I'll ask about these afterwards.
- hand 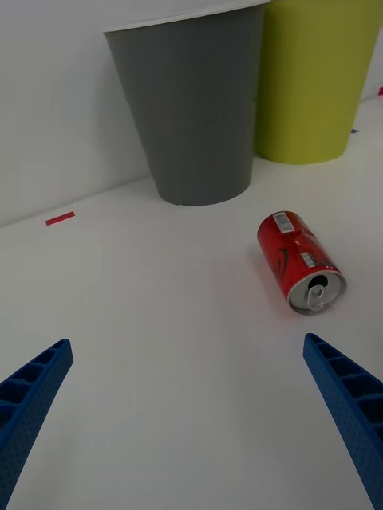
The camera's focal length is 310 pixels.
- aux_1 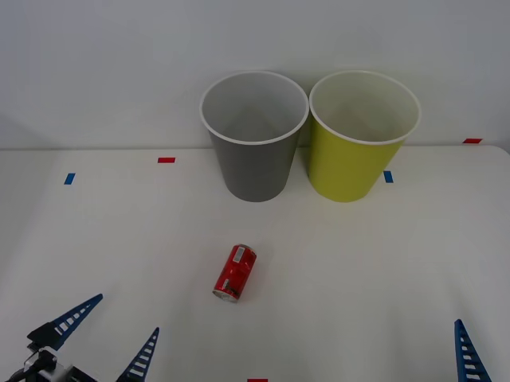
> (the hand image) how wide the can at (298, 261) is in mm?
50 millimeters
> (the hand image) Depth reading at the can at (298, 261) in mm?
273 millimeters
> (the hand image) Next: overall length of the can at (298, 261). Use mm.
112 millimeters
